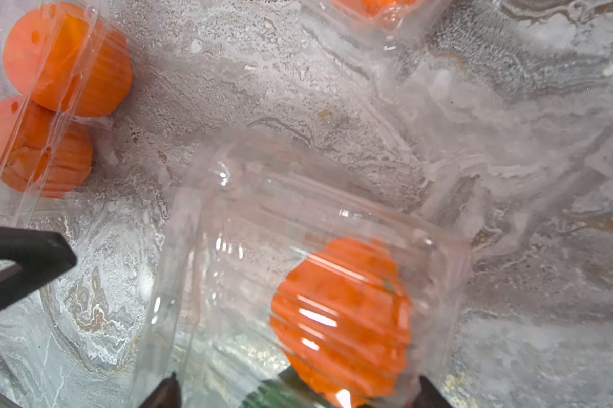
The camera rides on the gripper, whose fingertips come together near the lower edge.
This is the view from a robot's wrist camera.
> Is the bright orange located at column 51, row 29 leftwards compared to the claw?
Yep
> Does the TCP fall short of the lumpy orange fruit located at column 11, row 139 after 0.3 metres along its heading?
Nope
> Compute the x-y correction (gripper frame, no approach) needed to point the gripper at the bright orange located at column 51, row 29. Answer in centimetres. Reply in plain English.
The in-plane displacement from the gripper axis to the bright orange located at column 51, row 29 amounts to 15.4 centimetres to the left and 8.1 centimetres up.
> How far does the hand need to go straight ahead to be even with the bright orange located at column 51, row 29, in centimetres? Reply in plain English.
The bright orange located at column 51, row 29 lies ahead of the gripper tips, along the gripper axis, by 17.8 centimetres.
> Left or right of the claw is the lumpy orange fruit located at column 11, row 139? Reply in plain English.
Compared with the jaws, the lumpy orange fruit located at column 11, row 139 is off to the left.
